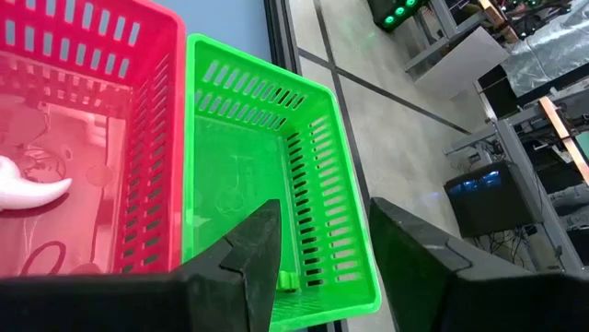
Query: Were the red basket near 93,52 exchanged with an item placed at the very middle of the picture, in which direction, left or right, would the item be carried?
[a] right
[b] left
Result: b
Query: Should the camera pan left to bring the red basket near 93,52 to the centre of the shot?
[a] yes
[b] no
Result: a
